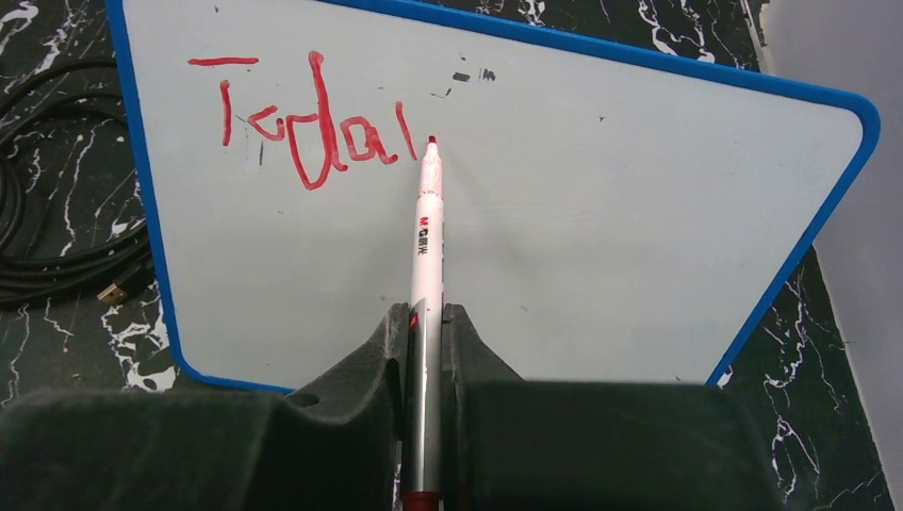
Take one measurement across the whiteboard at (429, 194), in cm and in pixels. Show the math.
Actual size ≈ 30.4 cm
Edges: (143, 194), (841, 194)
Size in pixels = 841 − 143 = 698 px
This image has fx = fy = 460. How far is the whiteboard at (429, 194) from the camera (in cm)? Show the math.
Distance = focal length × actual size ÷ size in pixels = 460 × 30.4 ÷ 698 = 20.0 cm
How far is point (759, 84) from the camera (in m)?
0.174
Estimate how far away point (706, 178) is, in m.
0.194
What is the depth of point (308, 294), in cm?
22.7
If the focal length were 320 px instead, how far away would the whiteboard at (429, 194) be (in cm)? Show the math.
Distance = focal length × actual size ÷ size in pixels = 320 × 30.4 ÷ 698 = 13.9 cm
